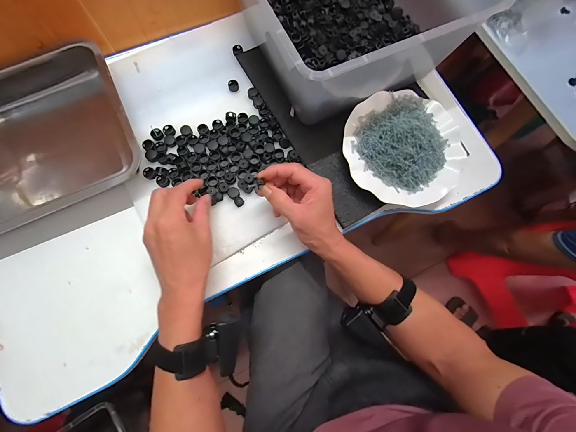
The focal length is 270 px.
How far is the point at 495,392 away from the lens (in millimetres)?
282

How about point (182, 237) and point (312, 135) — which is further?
point (312, 135)

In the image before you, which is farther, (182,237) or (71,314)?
(71,314)

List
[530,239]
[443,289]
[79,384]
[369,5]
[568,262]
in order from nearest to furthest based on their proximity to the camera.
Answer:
[79,384]
[369,5]
[568,262]
[530,239]
[443,289]

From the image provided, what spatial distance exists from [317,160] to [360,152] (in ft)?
0.218

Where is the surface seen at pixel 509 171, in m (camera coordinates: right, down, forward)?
(0.868, -0.174, 1.043)

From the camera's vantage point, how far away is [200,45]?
463mm

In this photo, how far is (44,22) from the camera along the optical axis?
39.0 cm

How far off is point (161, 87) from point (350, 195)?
13.96 inches

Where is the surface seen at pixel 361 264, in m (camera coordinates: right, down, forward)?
(0.098, 0.064, 0.357)

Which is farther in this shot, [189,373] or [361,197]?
[361,197]

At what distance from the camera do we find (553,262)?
585mm

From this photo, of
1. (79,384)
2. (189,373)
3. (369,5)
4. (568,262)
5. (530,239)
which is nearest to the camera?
(189,373)

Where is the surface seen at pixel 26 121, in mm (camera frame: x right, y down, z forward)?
(-418, -151, 436)

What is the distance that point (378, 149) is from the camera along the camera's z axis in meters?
0.397

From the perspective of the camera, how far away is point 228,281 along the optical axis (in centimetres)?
38.4

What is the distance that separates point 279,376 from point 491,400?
0.821ft

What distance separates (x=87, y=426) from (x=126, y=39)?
791 millimetres

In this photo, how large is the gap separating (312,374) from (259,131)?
0.380 meters

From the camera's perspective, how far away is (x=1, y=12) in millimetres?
362

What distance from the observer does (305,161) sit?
16.58 inches

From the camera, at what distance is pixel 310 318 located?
41.0 cm

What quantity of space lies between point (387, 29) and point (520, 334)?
2.658 ft
